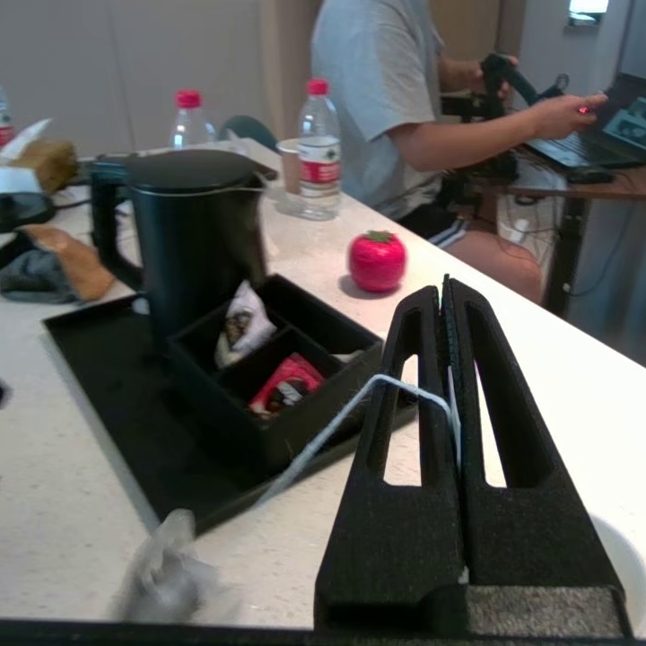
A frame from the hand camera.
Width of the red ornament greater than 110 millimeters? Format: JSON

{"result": false}

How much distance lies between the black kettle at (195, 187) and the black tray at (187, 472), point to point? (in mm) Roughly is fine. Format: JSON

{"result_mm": 245}

